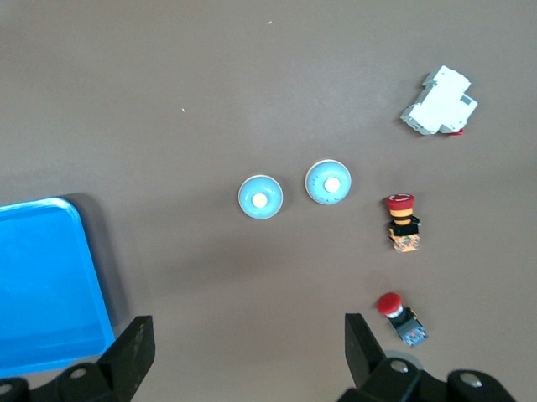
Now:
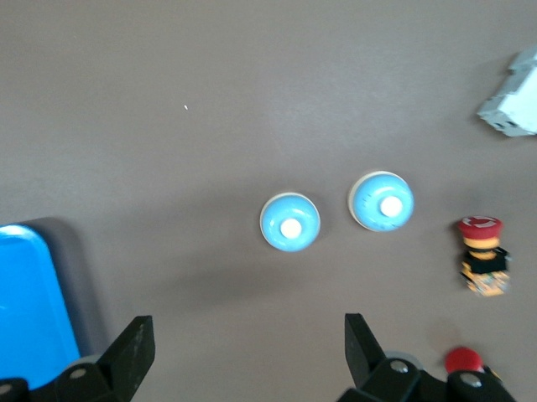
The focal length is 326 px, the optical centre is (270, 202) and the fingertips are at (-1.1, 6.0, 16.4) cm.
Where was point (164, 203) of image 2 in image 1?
[166, 183]
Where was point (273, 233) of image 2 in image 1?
[247, 204]
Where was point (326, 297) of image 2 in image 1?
[289, 256]
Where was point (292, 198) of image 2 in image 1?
[262, 179]
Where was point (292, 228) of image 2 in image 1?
[260, 200]
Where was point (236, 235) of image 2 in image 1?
[220, 207]
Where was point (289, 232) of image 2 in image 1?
[258, 203]
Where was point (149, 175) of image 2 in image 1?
[155, 161]
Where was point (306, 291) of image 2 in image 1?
[274, 251]
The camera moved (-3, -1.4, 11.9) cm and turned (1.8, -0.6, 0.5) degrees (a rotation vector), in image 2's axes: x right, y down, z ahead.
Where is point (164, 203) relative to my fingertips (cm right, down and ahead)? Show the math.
Match in image 1: (166, 183)
Lens distortion: small
With the camera's turn undone = (166, 183) rotated by (-1.8, 0.6, -0.5) degrees = (170, 194)
Parallax in y = 194 − 203 = -9 px, too small to triangulate
Estimated depth ≈ 36.2 cm
Right of the camera ≈ -11.9 cm
Down from the camera ≈ 0.2 cm
From the fingertips = (right, down, depth) − fingertips = (-11.9, 0.2, 36.2) − (-1.1, 6.0, 16.4) = (-10.8, -5.8, 19.8) cm
Would closing now pinch that exact spot? no
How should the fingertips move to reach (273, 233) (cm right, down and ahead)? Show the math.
Match in image 1: (247, 204)
Lens distortion: small
With the camera's turn undone = (247, 204) rotated by (-1.8, 0.6, -0.5) degrees = (250, 214)
Parallax in x = 250 − 273 = -23 px
Pixels from centre = 250 − 270 = -20 px
Depth = (focal length × move right − pixels from centre × move ahead) ÷ parallax = (326 × (-3) − (-20) × 11.9) ÷ (-23) = (-978 − (-238)) ÷ (-23) = -740 ÷ (-23) = 32.2 cm
Right of the camera = (x − centre x) × depth ÷ focal length = (273 − 270) × 32.2 ÷ 326 = 0.3 cm
Down from the camera = (y − centre y) × depth ÷ focal length = (233 − 202) × 32.2 ÷ 326 = 3.1 cm
From the fingertips = (right, down, depth) − fingertips = (0.3, 3.1, 32.2) − (-1.1, 6.0, 16.4) = (1.4, -2.9, 15.8) cm
Would closing now pinch that exact spot? no
